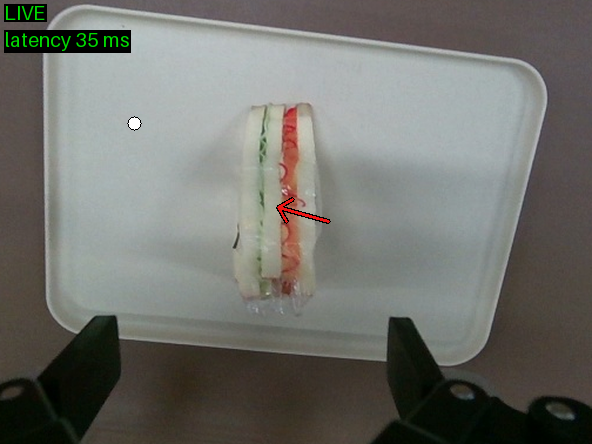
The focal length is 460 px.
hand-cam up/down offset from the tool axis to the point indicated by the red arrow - 0.3 inches up.
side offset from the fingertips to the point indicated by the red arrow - 0.2 inches right.
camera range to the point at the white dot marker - 13.9 inches.
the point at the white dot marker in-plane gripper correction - 4.2 inches left, 2.4 inches up.
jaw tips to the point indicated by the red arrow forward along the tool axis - 5.6 inches.
